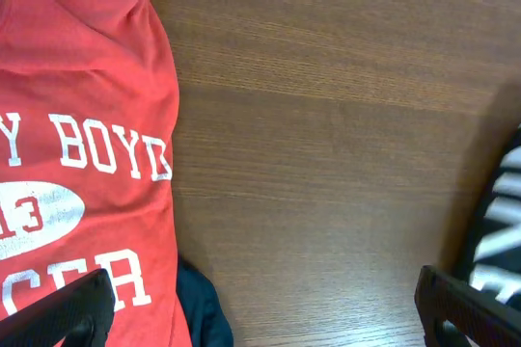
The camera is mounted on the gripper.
- side shift to align with the black garment seen at (206,322) (mm; positive means right): -55
- forward fingertip travel left to the black garment seen at (206,322) (mm): 128
- the black garment seen at (206,322) up/down offset (gripper frame) (mm; use signs: + is down): 178
